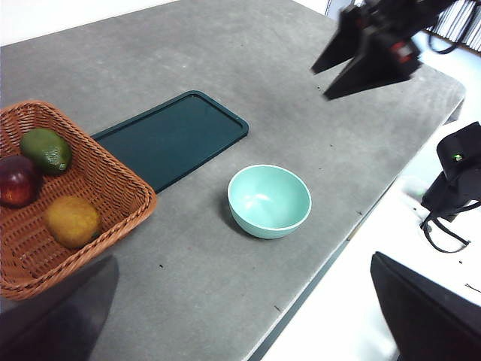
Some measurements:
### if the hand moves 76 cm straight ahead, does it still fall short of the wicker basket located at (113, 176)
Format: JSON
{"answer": false}

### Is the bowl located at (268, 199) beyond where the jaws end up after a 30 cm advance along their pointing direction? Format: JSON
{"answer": true}

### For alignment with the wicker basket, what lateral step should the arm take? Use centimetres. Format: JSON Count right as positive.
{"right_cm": -18.4}

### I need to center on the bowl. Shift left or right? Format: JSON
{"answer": "right"}

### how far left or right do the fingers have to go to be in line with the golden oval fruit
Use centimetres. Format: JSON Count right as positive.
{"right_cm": -27.4}

